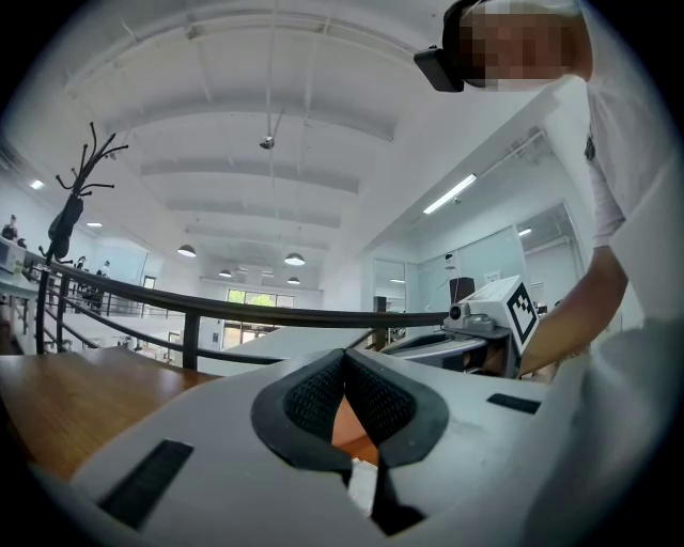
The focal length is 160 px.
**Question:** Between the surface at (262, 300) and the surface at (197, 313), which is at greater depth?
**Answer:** The surface at (262, 300).

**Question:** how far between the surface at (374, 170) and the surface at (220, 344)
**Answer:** 10.08 m.

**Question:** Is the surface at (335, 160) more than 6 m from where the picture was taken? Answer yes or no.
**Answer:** No.

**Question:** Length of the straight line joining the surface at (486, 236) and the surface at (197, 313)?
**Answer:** 4.43 m.

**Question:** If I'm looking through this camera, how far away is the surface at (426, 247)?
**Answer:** 4.51 m.

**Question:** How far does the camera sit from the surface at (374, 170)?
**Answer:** 3.12 m.

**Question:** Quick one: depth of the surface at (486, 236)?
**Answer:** 2.76 m.

